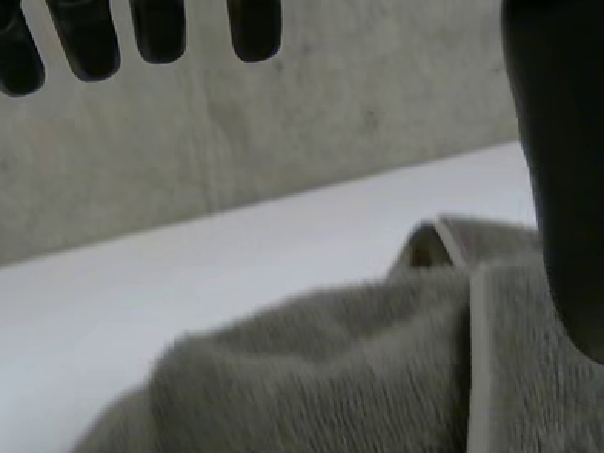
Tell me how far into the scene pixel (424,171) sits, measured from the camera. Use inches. approximately 30.4 inches
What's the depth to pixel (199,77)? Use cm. approximately 65.3 centimetres
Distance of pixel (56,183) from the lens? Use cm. approximately 61.6 centimetres
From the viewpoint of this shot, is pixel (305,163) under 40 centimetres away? no
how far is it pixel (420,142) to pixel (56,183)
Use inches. approximately 17.7 inches
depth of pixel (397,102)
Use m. approximately 0.765 metres
